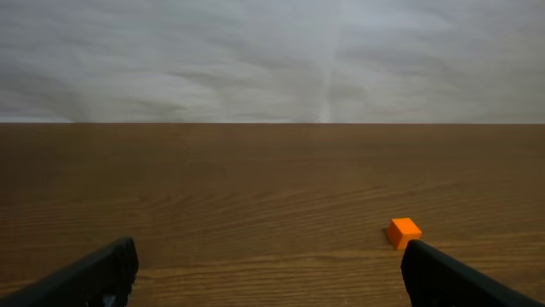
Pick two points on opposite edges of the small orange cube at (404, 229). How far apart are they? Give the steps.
Actual size ≈ 3.7 cm
Edges: (389, 240), (414, 223)
Apparent size = √((414 - 389)² + (240 - 223)²) = 30 px
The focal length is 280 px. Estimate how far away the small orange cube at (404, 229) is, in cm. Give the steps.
Distance = focal length · actual size / apparent size = 280 · 3.7 / 30 = 34.5 cm
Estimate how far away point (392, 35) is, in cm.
60.7
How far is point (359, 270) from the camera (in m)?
0.307
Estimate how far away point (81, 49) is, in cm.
52.3
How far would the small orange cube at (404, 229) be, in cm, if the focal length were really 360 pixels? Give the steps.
Distance = focal length · actual size / apparent size = 360 · 3.7 / 30 = 44.4 cm
